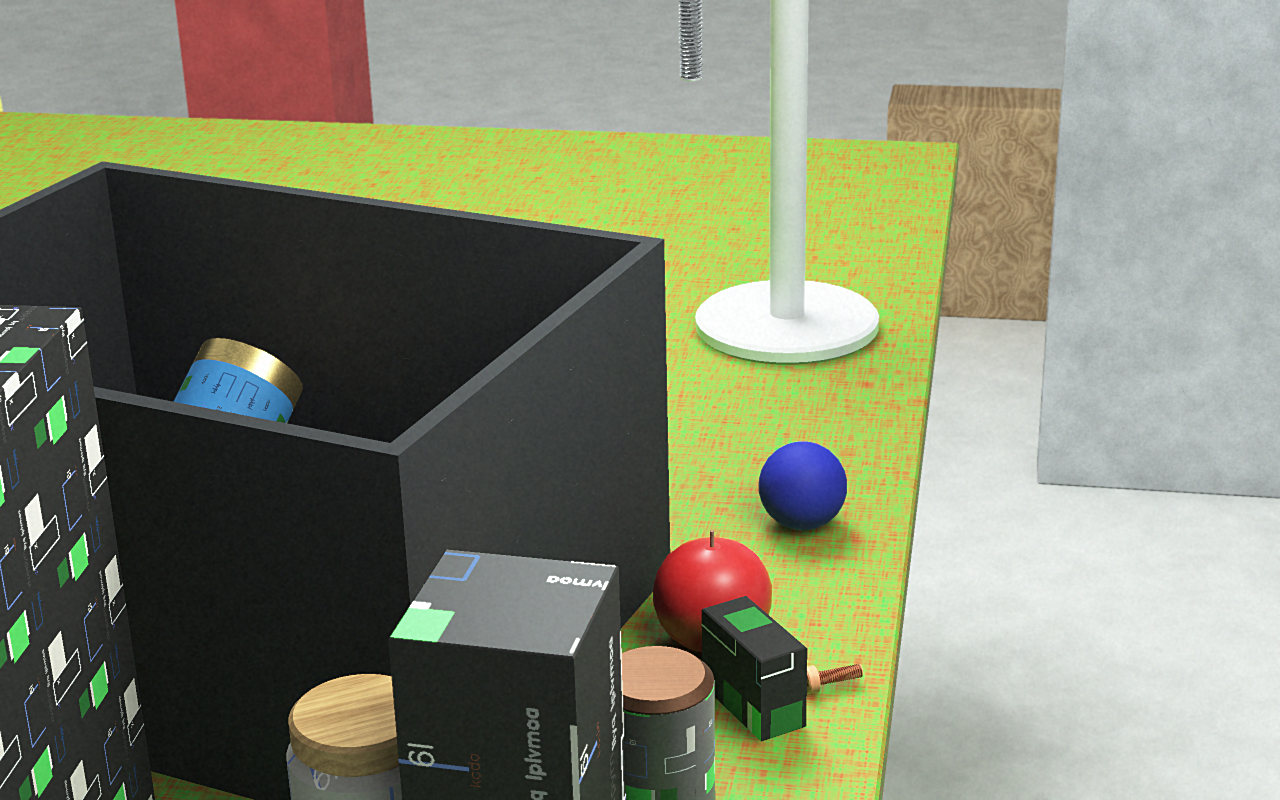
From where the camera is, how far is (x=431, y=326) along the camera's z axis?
4.145 ft

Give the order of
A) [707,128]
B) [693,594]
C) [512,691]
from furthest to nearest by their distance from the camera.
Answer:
[707,128] > [693,594] > [512,691]

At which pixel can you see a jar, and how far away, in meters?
(345,741), 0.857 meters

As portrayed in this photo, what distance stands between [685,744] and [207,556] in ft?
0.870

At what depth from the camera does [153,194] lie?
4.312 feet

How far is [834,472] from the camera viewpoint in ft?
4.241

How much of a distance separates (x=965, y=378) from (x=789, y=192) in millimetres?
1688

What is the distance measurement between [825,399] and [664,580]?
1.198ft

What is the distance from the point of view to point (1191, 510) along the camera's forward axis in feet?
9.137

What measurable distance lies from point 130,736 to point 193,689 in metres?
0.046

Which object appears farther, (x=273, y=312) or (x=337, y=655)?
(x=273, y=312)

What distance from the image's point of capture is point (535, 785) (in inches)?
32.19

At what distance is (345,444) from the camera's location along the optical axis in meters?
0.946

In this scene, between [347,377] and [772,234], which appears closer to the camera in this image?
[347,377]

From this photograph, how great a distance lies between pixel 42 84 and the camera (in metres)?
4.805

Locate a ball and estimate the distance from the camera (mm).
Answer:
[802, 485], 1284 mm

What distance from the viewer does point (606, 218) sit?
6.089ft

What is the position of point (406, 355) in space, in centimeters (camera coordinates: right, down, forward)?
(-14.6, -2.8, 128.0)

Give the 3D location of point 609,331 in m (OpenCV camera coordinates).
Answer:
(-0.017, -0.038, 1.130)
